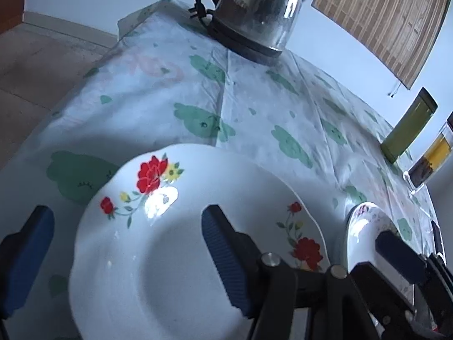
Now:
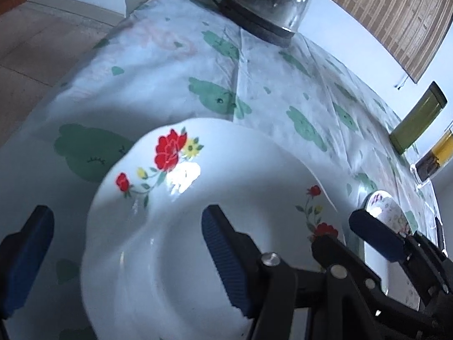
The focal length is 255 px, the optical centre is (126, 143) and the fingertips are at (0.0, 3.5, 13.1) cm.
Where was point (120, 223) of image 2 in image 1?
[105, 242]
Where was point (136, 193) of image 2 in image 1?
[119, 215]
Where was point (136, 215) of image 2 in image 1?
[120, 235]
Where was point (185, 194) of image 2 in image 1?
[166, 214]
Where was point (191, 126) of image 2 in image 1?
[173, 152]
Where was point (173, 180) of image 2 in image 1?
[153, 202]
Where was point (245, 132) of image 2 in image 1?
[226, 156]
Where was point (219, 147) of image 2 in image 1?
[199, 170]
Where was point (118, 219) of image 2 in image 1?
[103, 238]
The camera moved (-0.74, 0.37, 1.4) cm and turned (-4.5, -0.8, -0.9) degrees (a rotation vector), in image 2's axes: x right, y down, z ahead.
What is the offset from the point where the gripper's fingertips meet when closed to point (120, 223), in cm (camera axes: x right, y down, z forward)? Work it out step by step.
In image 1: (105, 242)
Lens distortion: too large to triangulate
Depth ≈ 11.5 cm
Right of the camera ≈ -0.3 cm
Down from the camera ≈ 3.8 cm
From the fingertips = (right, down, depth) - fingertips = (-0.3, 3.8, 11.5) - (0.0, 3.5, 13.1) = (-0.3, 0.3, -1.6) cm
Between the fingers? yes
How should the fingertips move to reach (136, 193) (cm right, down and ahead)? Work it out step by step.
In image 1: (119, 215)
Lens distortion: small
With the camera's turn undone = (119, 215) rotated by (4.5, 0.8, 0.9) degrees = (122, 194)
Parallax in x = 122 - 136 = -14 px
Pixels from centre = 122 - 126 = -4 px
Depth = (focal length * move right - pixels from centre * move ahead) / parallax = (255 * (-0.74) - (-4) * 1.4) / (-14) = (-188.7 - (-5.6)) / (-14) = -183.1 / (-14) = 13.1 cm
Right of the camera = (x - centre x) * depth / focal length = (136 - 126) * 13.1 / 255 = 0.5 cm
Down from the camera = (y - centre y) * depth / focal length = (193 - 143) * 13.1 / 255 = 2.6 cm
From the fingertips = (right, down, depth) - fingertips = (0.5, 2.6, 13.1) - (0.0, 3.5, 13.1) = (0.5, -0.9, 0.0) cm
Between the fingers? yes
